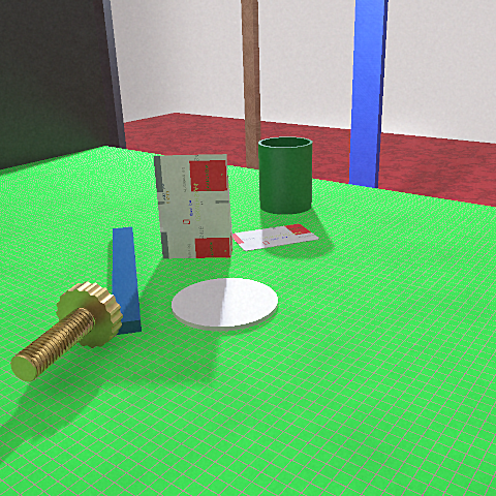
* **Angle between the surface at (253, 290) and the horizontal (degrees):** 0°
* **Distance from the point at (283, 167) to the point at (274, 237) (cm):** 9.9 cm
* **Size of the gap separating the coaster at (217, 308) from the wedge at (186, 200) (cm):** 5.8 cm
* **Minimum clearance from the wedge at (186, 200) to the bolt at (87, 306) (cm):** 15.5 cm
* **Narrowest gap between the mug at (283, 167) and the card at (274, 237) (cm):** 3.8 cm
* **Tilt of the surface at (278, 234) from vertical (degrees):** 90°
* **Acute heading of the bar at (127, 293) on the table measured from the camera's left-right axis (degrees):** 78°
